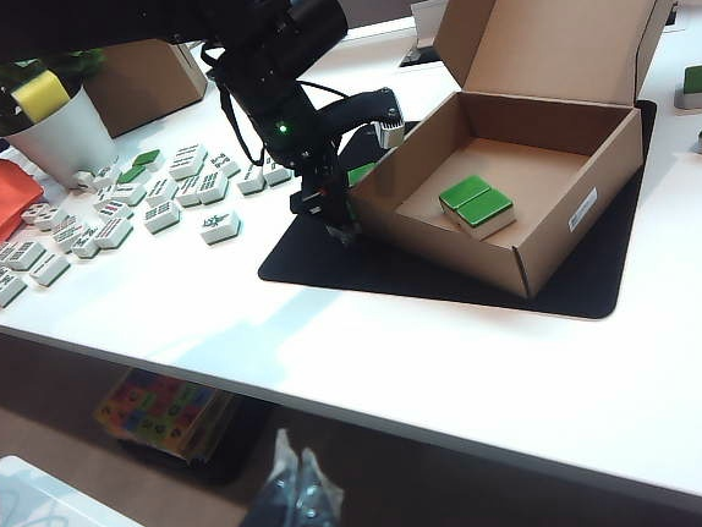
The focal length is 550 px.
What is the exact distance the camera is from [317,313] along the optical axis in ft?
1.77

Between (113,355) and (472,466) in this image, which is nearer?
(113,355)

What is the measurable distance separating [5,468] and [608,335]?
594mm

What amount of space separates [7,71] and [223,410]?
0.88 m

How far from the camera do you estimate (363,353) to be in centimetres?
48.2

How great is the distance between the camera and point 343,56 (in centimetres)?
98.3

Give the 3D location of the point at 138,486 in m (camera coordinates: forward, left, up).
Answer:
(1.482, 0.558, -0.585)

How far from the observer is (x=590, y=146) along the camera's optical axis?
1.756 ft

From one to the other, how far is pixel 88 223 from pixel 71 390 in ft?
4.02

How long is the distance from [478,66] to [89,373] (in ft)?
5.74

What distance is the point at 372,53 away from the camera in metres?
0.94

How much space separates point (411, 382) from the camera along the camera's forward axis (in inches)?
17.45

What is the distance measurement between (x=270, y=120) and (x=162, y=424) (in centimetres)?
109.2

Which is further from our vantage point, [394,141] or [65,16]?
[394,141]

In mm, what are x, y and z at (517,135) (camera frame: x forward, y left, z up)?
(592, -178, 137)

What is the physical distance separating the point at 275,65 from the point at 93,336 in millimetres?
396

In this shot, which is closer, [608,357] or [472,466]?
[608,357]

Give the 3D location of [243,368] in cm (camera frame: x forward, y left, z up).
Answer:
(52.6, 10.1, -9.9)

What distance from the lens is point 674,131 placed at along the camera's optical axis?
0.53m

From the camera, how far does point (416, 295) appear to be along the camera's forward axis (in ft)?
1.66

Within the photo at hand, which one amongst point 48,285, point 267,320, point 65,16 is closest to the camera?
point 65,16

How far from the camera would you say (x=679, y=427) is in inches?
13.63

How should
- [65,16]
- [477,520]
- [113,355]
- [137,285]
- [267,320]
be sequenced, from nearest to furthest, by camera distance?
[65,16]
[267,320]
[113,355]
[137,285]
[477,520]
